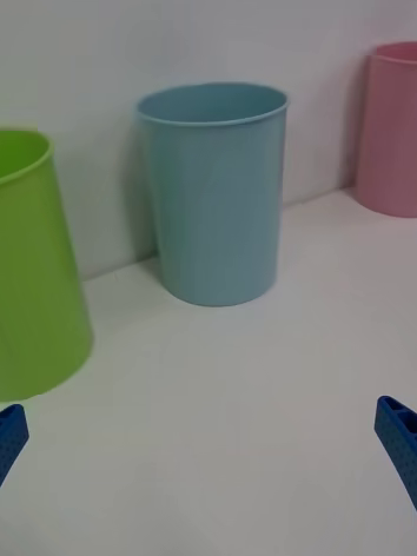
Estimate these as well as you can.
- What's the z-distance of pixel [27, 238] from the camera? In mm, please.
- Looking through the camera, pixel [27, 238] is about 388 mm away.
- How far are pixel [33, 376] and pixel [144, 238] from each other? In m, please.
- A string stretched from pixel [33, 376] to pixel [144, 238] would measure 0.261 m.
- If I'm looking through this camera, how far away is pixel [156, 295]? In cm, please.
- Pixel [156, 295] appears at a camera distance of 59.6 cm.
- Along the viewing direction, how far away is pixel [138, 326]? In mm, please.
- The range from the camera to pixel [138, 326] is 548 mm.
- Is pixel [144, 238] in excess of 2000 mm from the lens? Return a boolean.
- False
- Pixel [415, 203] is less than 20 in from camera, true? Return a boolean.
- False
